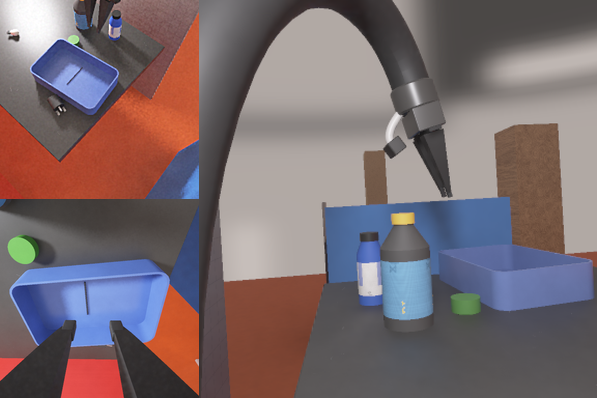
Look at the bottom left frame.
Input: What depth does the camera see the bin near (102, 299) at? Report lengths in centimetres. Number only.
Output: 28.6
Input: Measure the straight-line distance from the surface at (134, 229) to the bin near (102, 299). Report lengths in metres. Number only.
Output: 0.140
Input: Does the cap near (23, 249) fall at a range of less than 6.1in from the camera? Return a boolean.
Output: False
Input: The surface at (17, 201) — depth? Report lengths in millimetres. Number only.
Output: 182
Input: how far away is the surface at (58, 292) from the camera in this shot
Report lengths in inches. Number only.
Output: 10.6
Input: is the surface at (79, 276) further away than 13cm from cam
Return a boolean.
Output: True
